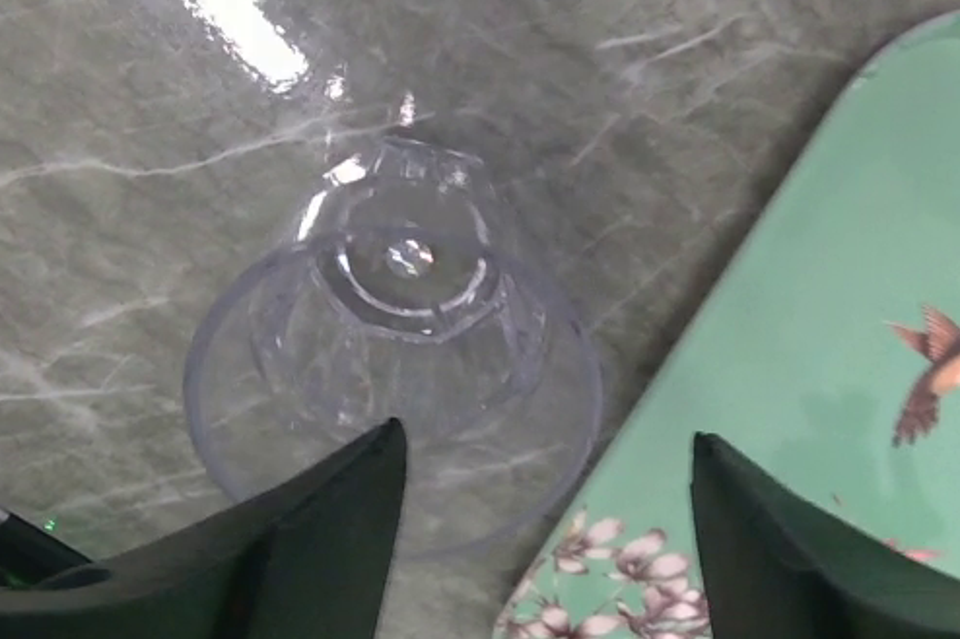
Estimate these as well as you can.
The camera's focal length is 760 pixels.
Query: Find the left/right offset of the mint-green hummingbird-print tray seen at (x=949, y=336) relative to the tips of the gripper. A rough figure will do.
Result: 14 centimeters right
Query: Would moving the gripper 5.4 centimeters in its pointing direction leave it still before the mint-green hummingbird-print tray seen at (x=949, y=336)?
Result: yes
